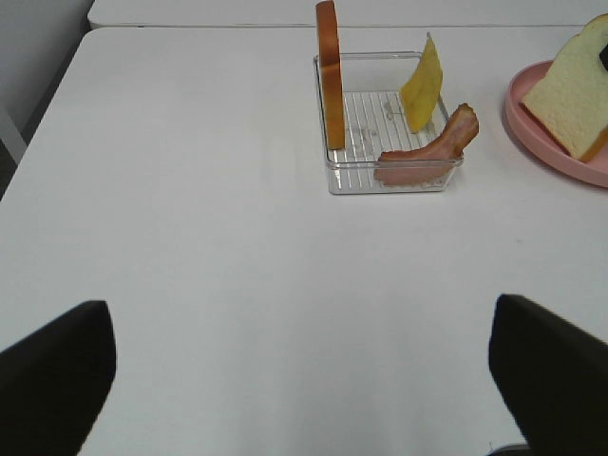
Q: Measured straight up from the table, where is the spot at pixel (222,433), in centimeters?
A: 0.0cm
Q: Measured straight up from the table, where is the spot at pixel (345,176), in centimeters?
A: 1.9cm
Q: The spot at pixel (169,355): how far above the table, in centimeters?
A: 0.0cm
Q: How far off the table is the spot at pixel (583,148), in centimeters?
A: 2.3cm
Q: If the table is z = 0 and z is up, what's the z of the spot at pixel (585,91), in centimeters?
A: 5.5cm
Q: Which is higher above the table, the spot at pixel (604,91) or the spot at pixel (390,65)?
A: the spot at pixel (604,91)
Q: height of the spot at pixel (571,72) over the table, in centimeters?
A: 6.1cm
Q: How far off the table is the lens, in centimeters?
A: 36.0cm
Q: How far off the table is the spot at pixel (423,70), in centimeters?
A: 5.1cm
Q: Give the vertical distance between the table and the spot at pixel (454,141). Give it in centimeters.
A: 5.2cm
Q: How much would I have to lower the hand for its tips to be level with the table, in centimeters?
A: 24.7cm
